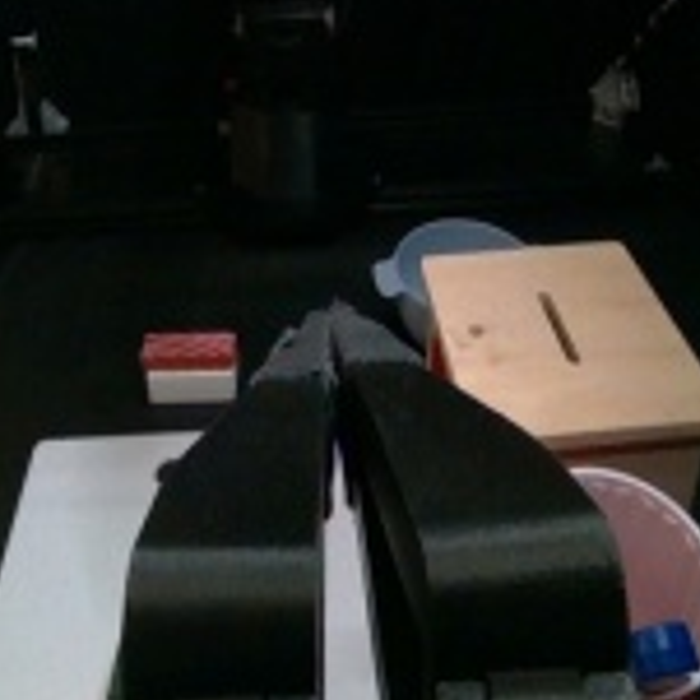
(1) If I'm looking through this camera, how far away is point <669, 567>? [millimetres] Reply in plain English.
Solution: It's 399 mm away.
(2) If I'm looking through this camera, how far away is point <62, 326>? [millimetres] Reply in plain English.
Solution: It's 634 mm away.
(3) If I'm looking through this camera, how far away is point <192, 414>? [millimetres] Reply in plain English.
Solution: It's 572 mm away.
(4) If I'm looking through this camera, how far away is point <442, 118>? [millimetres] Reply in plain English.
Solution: It's 944 mm away.
